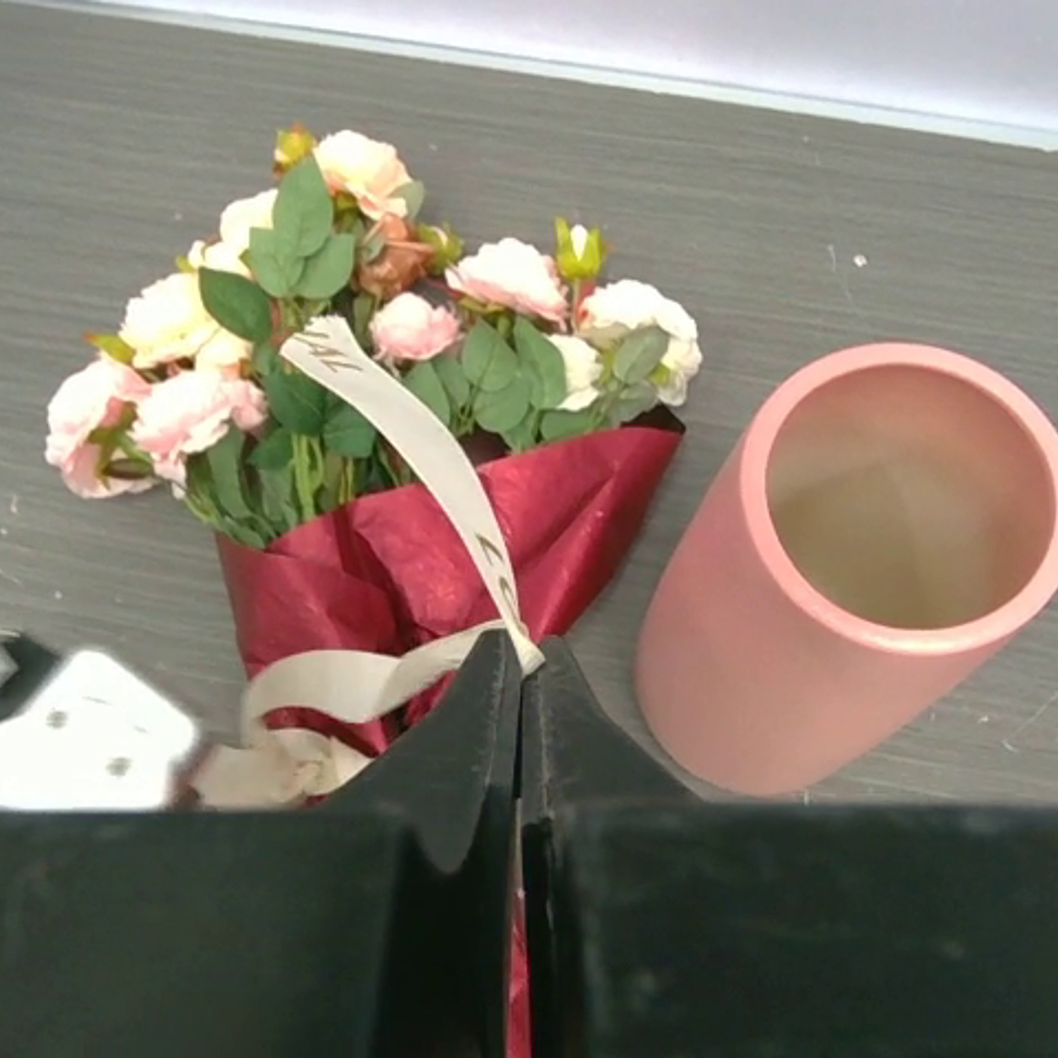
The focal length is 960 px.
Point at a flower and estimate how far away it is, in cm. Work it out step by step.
Pixel: (505, 276)
Opposite edges: (460, 260), (563, 287)
Span in pixels = √((563 - 460)² + (287 - 260)²) = 106 px
Physical span ≈ 6.0 cm
Distance = focal length · physical span / span in pixels = 960 · 6.0 / 106 = 54.3 cm
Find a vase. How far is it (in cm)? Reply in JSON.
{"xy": [876, 545], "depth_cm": 35.0}
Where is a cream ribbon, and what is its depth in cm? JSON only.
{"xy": [292, 765], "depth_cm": 43.3}
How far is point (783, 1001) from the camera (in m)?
0.030
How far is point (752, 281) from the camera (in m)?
0.584
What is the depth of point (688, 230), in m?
0.598
